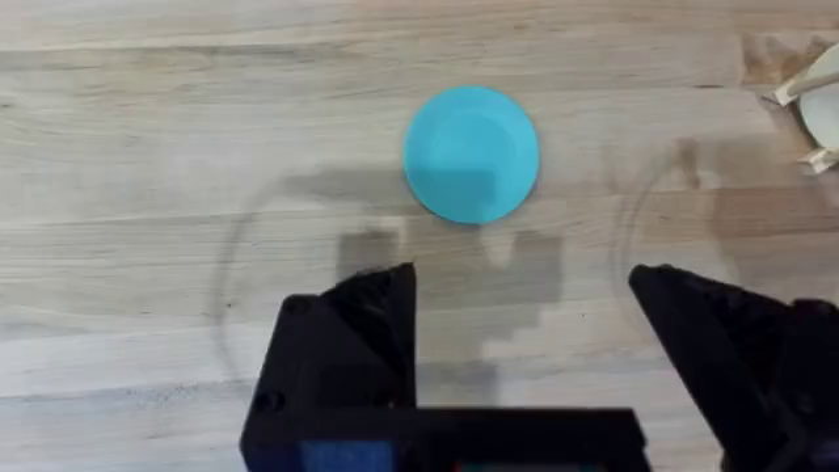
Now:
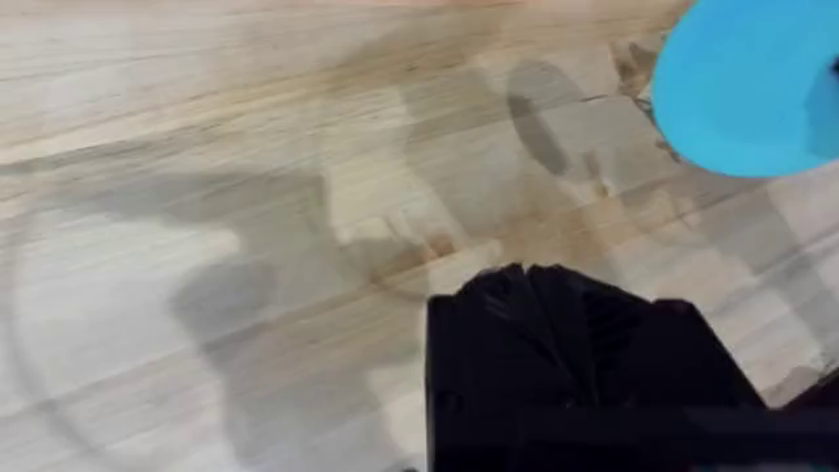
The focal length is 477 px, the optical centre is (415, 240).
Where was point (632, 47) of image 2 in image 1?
[768, 43]
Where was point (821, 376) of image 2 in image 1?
out of view
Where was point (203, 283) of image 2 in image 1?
[307, 164]
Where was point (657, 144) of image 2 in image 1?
[780, 150]
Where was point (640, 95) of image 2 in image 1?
[774, 93]
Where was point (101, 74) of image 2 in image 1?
out of view
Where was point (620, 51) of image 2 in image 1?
[753, 45]
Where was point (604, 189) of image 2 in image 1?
[697, 180]
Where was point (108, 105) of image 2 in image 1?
[275, 17]
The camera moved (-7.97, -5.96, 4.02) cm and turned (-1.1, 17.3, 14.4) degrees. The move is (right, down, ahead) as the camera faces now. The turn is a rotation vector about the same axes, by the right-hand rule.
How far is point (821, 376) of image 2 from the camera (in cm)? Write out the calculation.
Same point in image 1: out of view, so can't triangulate
Depth ~ 55.5 cm
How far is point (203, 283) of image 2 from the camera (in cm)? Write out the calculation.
Same point in image 1: (307, 164)
Lens distortion: small
Corrected for the turn = (307, 164) rotated by (1.1, -17.3, -14.4) degrees = (120, 197)
Shift in y = 197 - 283 = -86 px
Pixels from centre = 197 - 240 = -43 px
Depth = (focal length * move down - pixels from centre * move ahead) / shift = (477 * (-5.96) - (-43) * 4.02) / (-86) = (-2842.92 - (-172.86)) / (-86) = -2670.06 / (-86) = 31.0 cm
